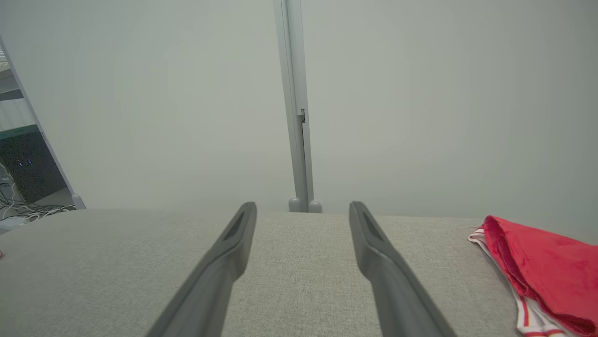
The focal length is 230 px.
Which of point <248, 233> and point <417, 138> is at the front, depth-wise?
Point <248, 233> is nearer the lens.
Depth reading at point <186, 271>?
The camera is 26.9 centimetres from point <186, 271>.
Estimate depth: point <398, 281>.
Looks like 6.7 centimetres.
